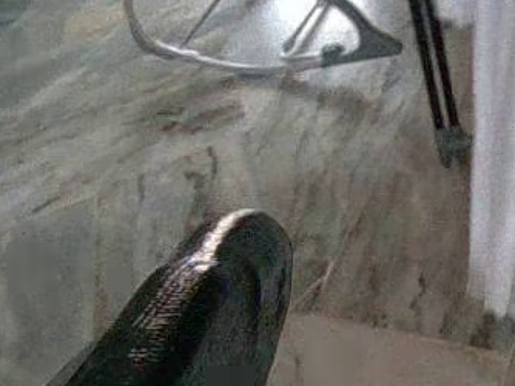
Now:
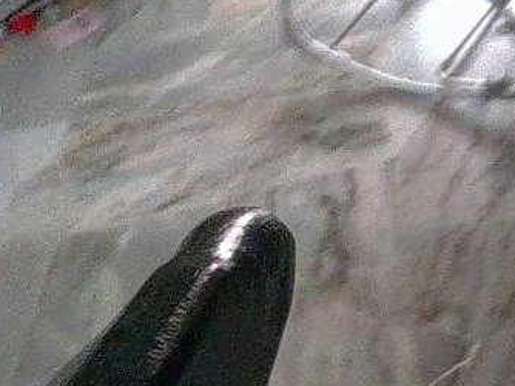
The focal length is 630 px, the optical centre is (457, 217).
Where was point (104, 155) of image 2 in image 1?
out of view
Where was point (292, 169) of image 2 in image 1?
[158, 155]
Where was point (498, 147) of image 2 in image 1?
[340, 105]
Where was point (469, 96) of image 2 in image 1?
[310, 68]
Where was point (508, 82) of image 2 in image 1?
[339, 50]
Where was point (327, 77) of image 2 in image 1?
[182, 74]
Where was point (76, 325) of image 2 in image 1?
out of view
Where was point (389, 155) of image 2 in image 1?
[245, 128]
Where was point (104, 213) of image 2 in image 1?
out of view
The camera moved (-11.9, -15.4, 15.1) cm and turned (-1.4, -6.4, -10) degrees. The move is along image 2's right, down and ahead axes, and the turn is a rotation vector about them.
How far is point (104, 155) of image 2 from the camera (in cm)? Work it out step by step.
Match in image 1: out of view, so can't triangulate
Estimated depth ≈ 122.9 cm
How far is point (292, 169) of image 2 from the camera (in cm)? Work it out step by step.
Match in image 1: (158, 155)
Lens distortion: small
Corrected for the turn = (158, 155) rotated by (1.4, 6.4, 10) degrees = (255, 99)
Disparity in y = 99 - 169 = -70 px
Pixels from centre = 99 - 217 = -118 px
Depth = (focal length × move down - pixels from centre × move ahead) / disparity = (630 × (-15.4) - (-118) × 15.1) / (-70) = (-9702 - (-1781.8)) / (-70) = -7920.2 / (-70) = 113.1 cm
